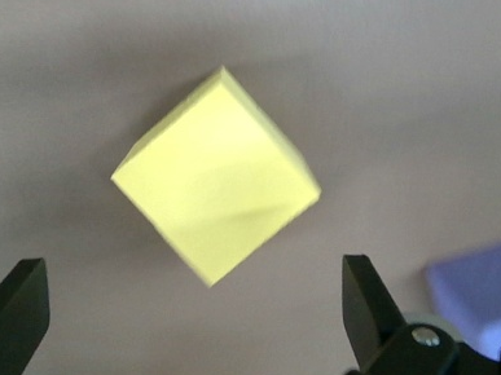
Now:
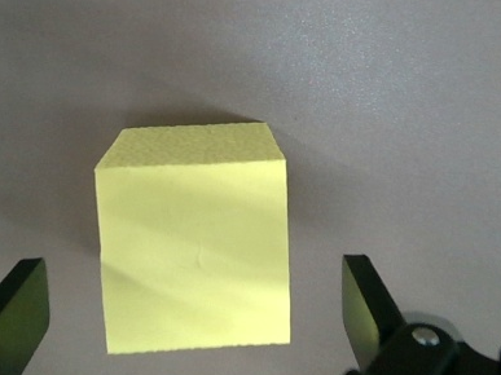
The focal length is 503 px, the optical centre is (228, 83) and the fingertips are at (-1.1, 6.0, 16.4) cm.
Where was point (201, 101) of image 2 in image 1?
[171, 85]
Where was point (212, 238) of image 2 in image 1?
[217, 168]
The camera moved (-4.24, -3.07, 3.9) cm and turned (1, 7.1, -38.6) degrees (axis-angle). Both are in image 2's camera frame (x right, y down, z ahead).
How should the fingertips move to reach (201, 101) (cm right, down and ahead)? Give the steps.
Match in image 1: (171, 85)
Lens distortion: small
Corrected for the turn = (171, 85) rotated by (-1, -7.1, 38.6) degrees = (120, 36)
Disparity in x = 120 − 201 = -81 px
Pixels from centre = 120 − 228 = -108 px
Depth = (focal length × move right − pixels from centre × move ahead) / disparity = (503 × (-4.24) − (-108) × 3.9) / (-81) = (-2132.72 − (-421.2)) / (-81) = -1711.52 / (-81) = 21.1 cm
Right of the camera = (x − centre x) × depth / focal length = (201 − 228) × 21.1 / 503 = -1.1 cm
Down from the camera = (y − centre y) × depth / focal length = (101 − 83) × 21.1 / 503 = 0.8 cm
Offset = (right, down, depth) − fingertips = (-1.1, 0.8, 21.1) − (-1.1, 6.0, 16.4) = (0.0, -5.2, 4.7) cm
Is that point where the fingertips would close? no
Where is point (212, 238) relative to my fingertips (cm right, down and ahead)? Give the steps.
Match in image 1: (217, 168)
Lens distortion: small
Corrected for the turn = (217, 168) rotated by (-1, -7.1, 38.6) degrees = (104, 131)
Disparity in x = 104 − 212 = -108 px
Pixels from centre = 104 − 228 = -124 px
Depth = (focal length × move right − pixels from centre × move ahead) / disparity = (503 × (-4.24) − (-124) × 3.9) / (-108) = (-2132.72 − (-483.6)) / (-108) = -1649.12 / (-108) = 15.3 cm
Right of the camera = (x − centre x) × depth / focal length = (212 − 228) × 15.3 / 503 = -0.5 cm
Down from the camera = (y − centre y) × depth / focal length = (238 − 83) × 15.3 / 503 = 4.7 cm
Offset = (right, down, depth) − fingertips = (-0.5, 4.7, 15.3) − (-1.1, 6.0, 16.4) = (0.6, -1.3, -1.1) cm
Is that point where the fingertips would close? maybe
